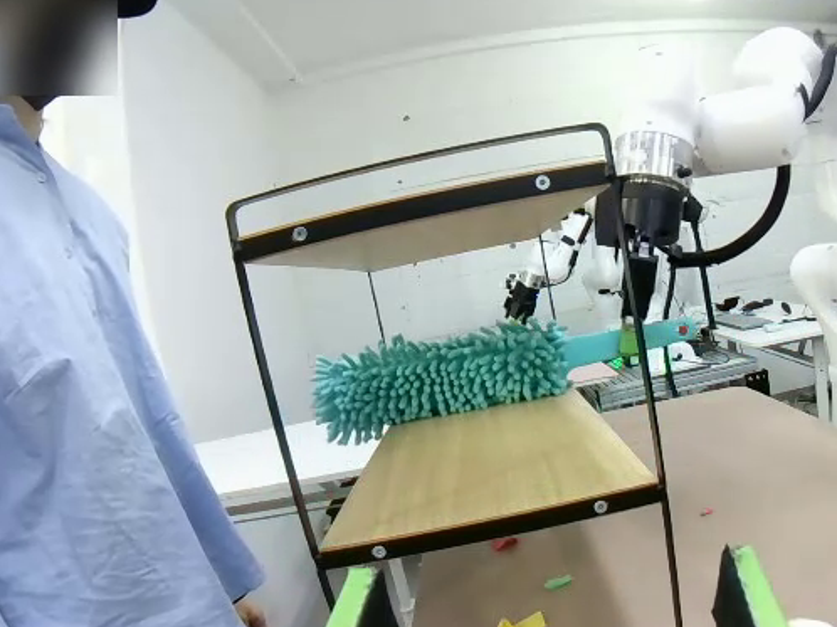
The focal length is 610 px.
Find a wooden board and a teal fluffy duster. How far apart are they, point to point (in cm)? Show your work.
Wooden board: at (510, 463), depth ~ 42.2 cm
Teal fluffy duster: at (409, 380), depth ~ 61.9 cm
Gap across the image ~ 11.8 cm
Depth gap = 61.9 - 42.2 = 19.7 cm
Distance = sqrt(gap across the image**2 + depth gap**2) = sqrt(11.8**2 + 19.7**2) = 23.0 cm
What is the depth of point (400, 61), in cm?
340.6
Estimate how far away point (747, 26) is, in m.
3.57
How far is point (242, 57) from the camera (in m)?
2.87
